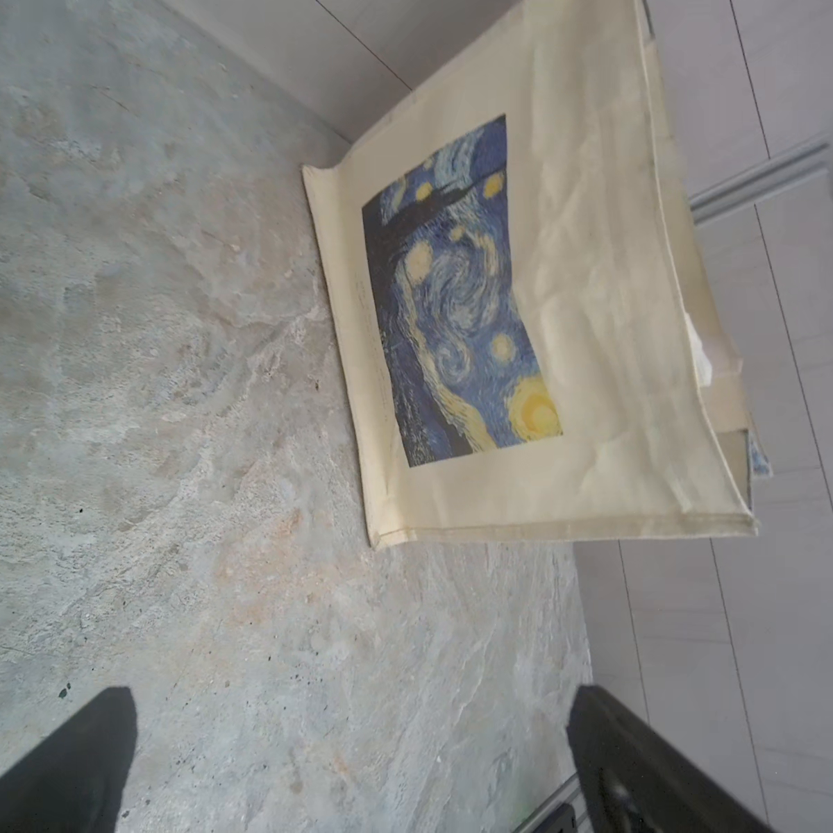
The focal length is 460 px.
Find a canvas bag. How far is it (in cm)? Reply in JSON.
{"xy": [531, 421], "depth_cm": 31.2}
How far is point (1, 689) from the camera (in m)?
0.233
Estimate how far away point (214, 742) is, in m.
0.300
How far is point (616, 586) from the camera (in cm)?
73.6
